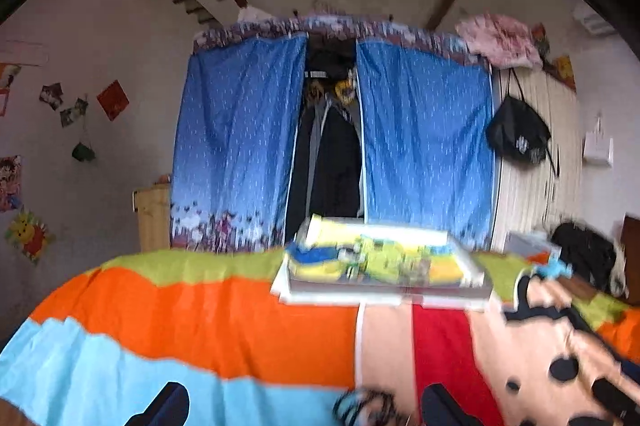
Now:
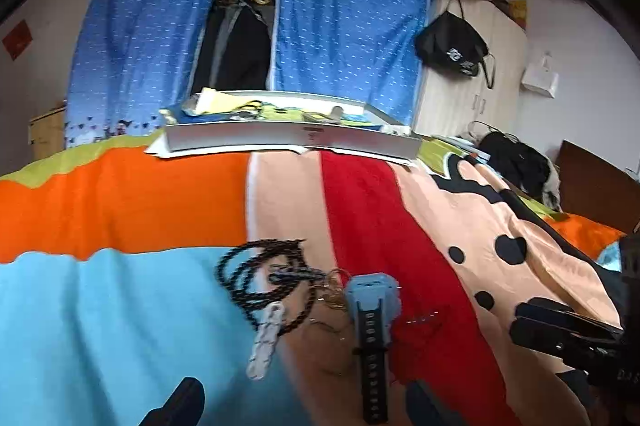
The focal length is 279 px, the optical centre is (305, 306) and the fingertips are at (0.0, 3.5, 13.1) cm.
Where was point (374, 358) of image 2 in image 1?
out of view
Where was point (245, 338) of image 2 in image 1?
out of view
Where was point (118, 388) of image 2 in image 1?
out of view
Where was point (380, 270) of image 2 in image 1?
[448, 413]
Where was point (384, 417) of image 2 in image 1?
out of view
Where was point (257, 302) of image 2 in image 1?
out of view
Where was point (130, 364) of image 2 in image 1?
out of view
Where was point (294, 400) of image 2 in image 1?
out of view
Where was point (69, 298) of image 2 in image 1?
[218, 411]
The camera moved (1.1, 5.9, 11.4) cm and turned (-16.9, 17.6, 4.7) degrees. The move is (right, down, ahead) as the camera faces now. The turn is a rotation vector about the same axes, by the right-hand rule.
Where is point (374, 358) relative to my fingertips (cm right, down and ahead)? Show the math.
Match in image 1: out of view, so can't triangulate
Depth: about 17.7 cm
Right of the camera: about 4.5 cm
Down from the camera: about 3.4 cm
Offset = (right, down, depth) - fingertips = (4.5, 3.4, 17.7) - (0.0, 3.5, 13.1) = (4.5, -0.1, 4.6) cm
If I closed now, would that point be between the fingertips? no
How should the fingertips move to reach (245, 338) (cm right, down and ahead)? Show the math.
Match in image 1: out of view, so can't triangulate
Depth: about 19.8 cm
Right of the camera = (x - centre x) * depth / focal length = (245 - 305) * 19.8 / 279 = -4.3 cm
Down from the camera = (y - centre y) * depth / focal length = (338 - 306) * 19.8 / 279 = 2.3 cm
Offset = (right, down, depth) - fingertips = (-4.3, 2.3, 19.8) - (0.0, 3.5, 13.1) = (-4.3, -1.2, 6.7) cm
If I closed now, would that point be between the fingertips? no
